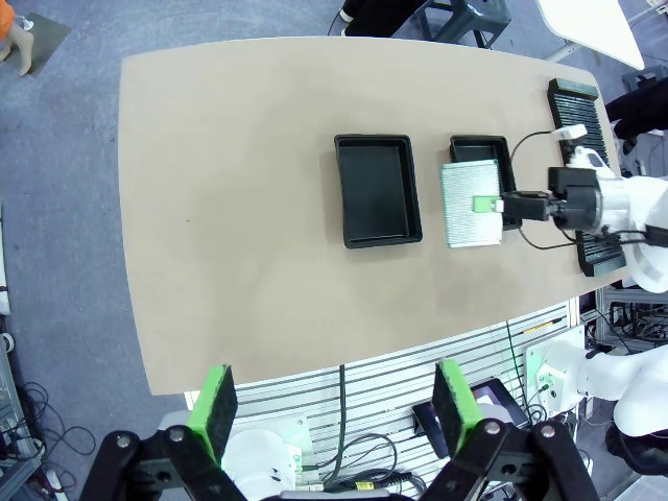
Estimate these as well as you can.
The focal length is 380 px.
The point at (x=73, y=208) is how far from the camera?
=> 126.5 cm
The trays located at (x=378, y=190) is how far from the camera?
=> 64.6 cm
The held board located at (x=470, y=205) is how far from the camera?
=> 50.6 cm
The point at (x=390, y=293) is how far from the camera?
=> 64.8 cm
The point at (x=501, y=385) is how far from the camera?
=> 83.0 cm
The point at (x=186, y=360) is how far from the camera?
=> 56.2 cm
